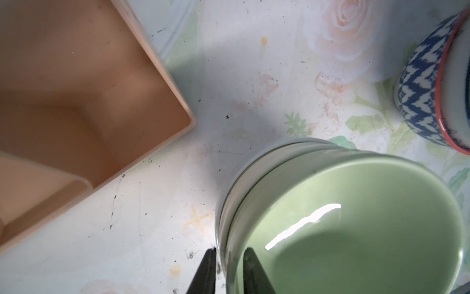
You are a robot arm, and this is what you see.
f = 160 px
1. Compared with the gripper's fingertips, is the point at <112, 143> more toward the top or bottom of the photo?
The point at <112, 143> is nearer the top of the photo than the gripper's fingertips.
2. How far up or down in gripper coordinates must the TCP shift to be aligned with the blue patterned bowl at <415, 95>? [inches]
The gripper should go 2.6 inches up.
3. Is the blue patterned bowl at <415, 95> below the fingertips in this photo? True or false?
False.
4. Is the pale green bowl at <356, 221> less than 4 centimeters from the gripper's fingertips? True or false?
false
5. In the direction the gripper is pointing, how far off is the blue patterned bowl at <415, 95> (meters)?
I'd say 0.082 meters.
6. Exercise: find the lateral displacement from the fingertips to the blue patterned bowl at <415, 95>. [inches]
Roughly 6.1 inches to the right.
